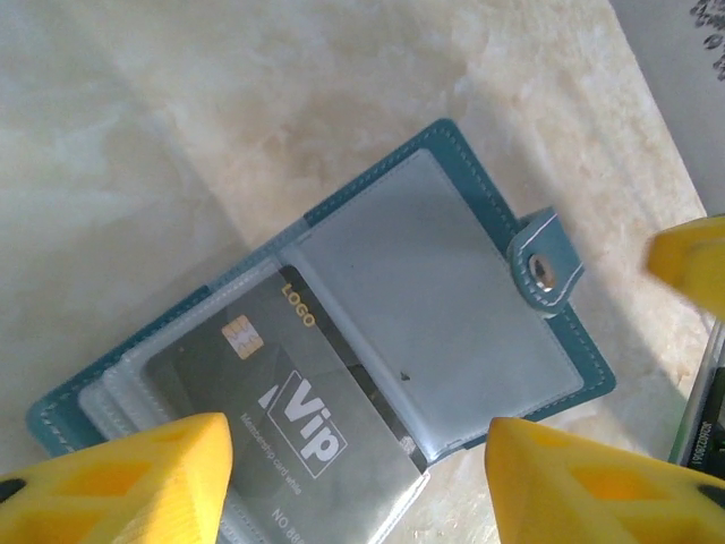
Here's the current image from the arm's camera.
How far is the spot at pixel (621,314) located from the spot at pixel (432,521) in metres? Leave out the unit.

0.209

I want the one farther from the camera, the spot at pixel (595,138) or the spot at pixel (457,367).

spot at pixel (595,138)

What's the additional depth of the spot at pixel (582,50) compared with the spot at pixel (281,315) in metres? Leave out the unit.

0.220

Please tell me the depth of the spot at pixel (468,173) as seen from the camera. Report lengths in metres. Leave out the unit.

0.140

